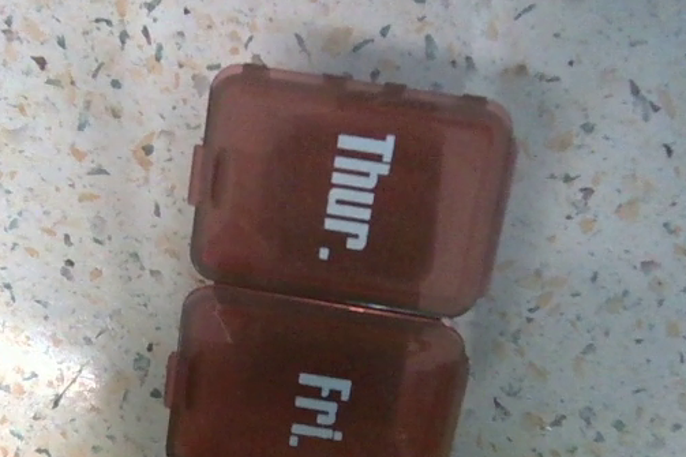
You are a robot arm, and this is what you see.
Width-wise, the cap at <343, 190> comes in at 0.029 metres.
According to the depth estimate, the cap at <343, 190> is 0.071 metres from the camera.
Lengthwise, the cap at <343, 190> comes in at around 0.043 metres.
